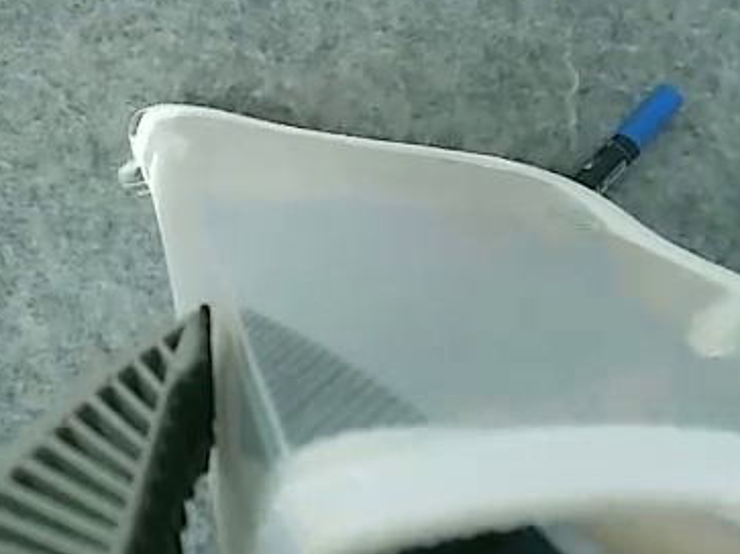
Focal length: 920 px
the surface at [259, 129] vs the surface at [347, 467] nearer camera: the surface at [347, 467]
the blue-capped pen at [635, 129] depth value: 289 mm
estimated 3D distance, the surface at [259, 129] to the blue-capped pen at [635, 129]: 116 mm
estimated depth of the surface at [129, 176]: 277 mm
